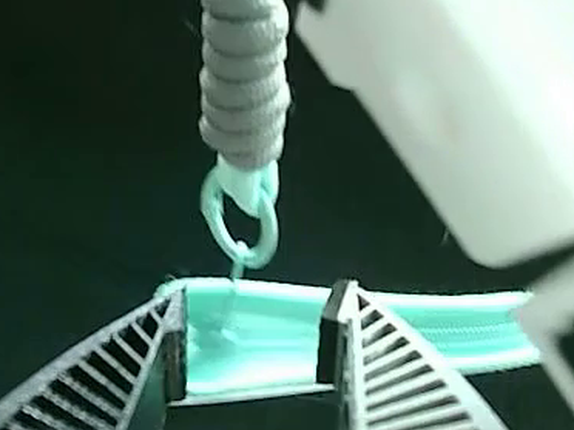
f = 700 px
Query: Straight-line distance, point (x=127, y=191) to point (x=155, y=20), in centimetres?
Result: roughly 16.6 cm
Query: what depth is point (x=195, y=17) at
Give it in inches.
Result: roughly 21.2 in
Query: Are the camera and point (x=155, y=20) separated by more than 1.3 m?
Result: no
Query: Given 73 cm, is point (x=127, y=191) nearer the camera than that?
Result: yes
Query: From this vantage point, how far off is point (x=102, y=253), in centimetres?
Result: roughly 41.8 cm
